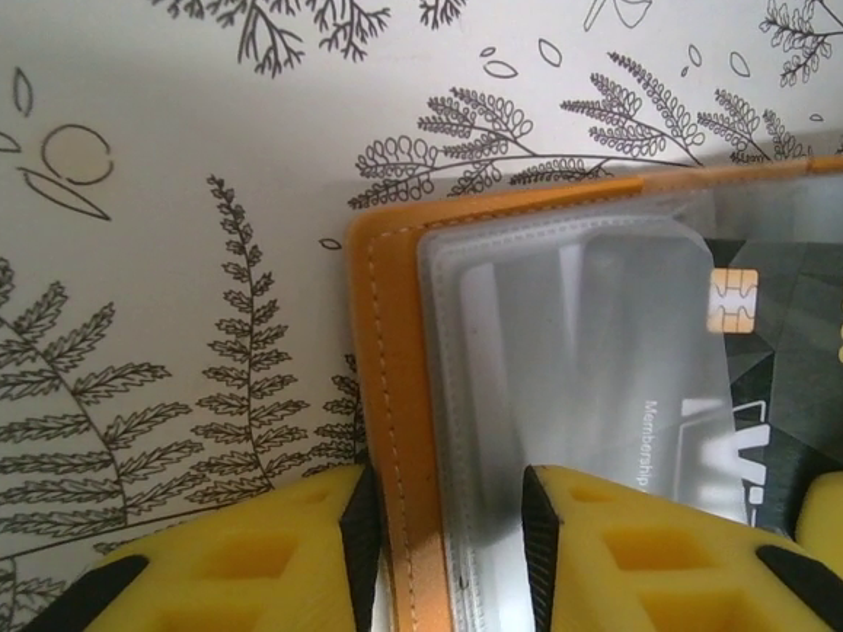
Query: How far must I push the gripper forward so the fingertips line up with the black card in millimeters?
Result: 24
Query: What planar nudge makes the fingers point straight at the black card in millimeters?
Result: right 67; up 21
